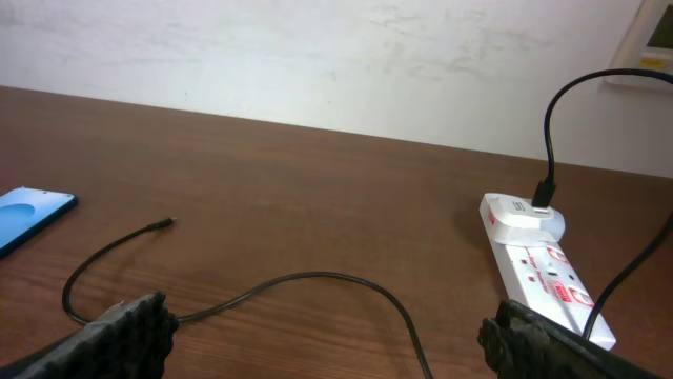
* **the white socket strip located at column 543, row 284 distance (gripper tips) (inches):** 11.1
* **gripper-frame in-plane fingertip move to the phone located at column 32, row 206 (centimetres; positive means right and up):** -31.7, -9.3
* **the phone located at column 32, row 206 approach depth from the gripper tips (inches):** 9.4
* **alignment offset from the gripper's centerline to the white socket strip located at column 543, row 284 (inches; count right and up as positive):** 7.3, -5.2
